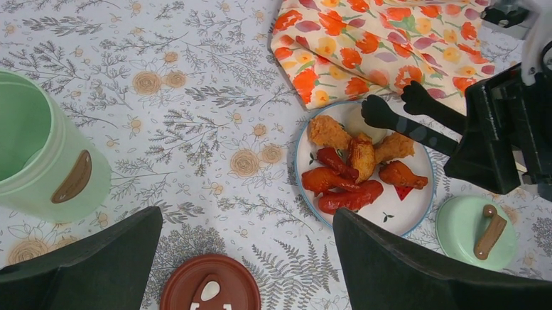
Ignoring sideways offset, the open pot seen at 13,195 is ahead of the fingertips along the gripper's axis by 2.4 inches.
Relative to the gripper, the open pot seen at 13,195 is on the left.
